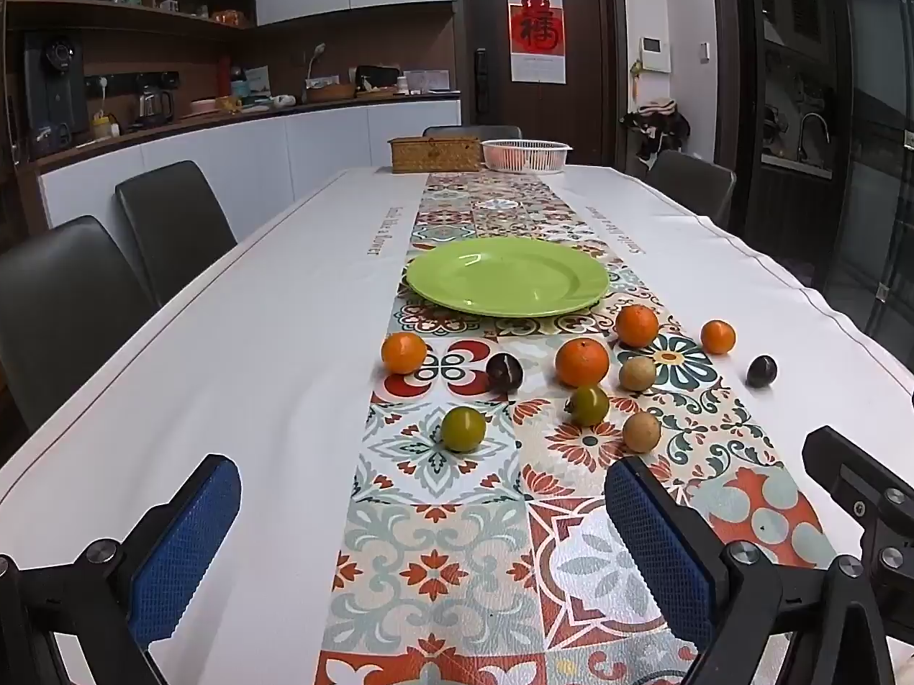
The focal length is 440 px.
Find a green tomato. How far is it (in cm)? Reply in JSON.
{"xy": [461, 429], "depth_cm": 26.1}
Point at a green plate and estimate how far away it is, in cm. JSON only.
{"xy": [501, 277], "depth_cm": 49.4}
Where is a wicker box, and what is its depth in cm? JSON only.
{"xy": [413, 154], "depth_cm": 118.6}
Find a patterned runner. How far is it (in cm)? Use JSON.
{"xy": [497, 637], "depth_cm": 16.1}
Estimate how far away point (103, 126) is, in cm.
113.1
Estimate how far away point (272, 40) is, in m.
2.01
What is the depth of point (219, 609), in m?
0.17
